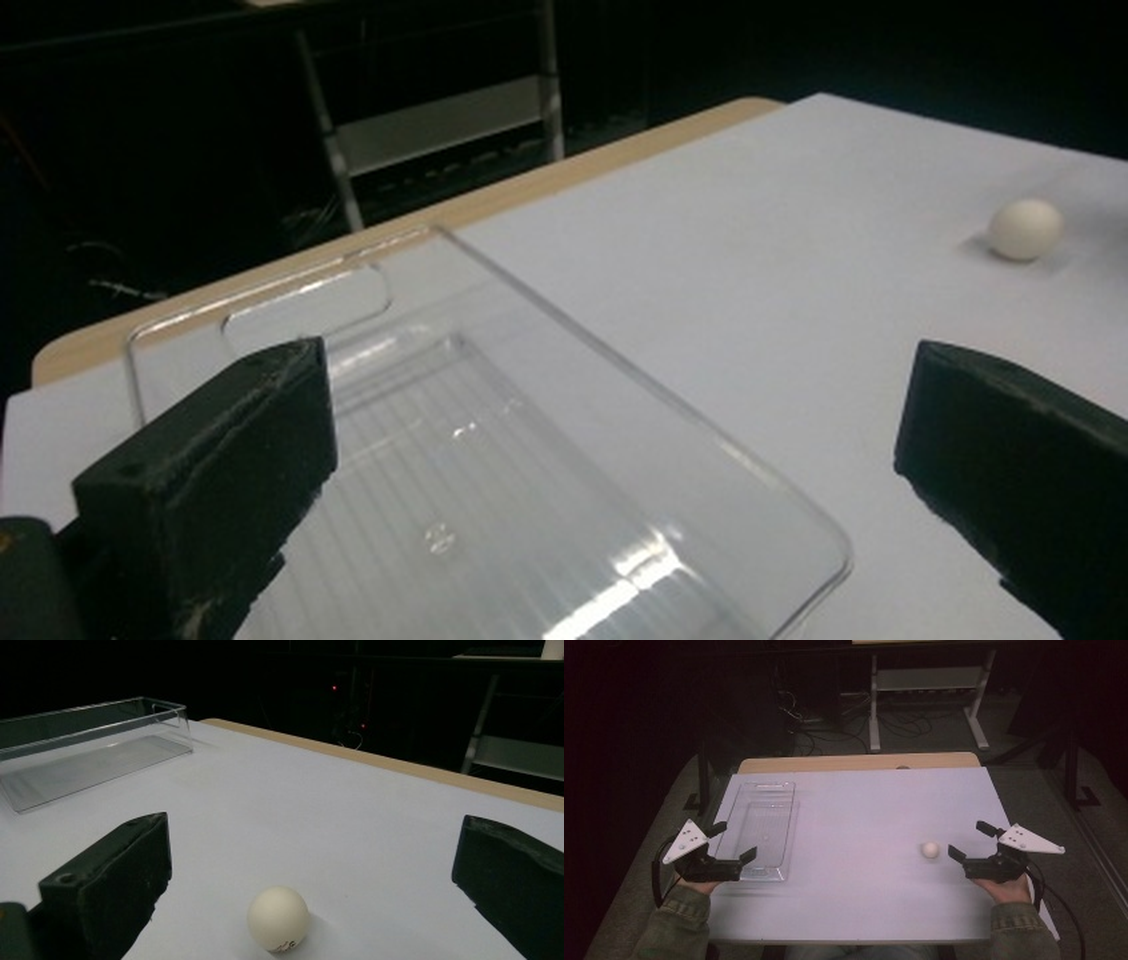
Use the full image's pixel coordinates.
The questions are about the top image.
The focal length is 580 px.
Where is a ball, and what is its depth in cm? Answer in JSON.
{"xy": [1025, 230], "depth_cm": 37.6}
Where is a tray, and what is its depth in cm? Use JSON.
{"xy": [466, 441], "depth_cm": 29.9}
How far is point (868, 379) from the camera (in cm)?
31.9
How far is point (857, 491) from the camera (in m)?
0.263
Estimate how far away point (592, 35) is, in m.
2.318
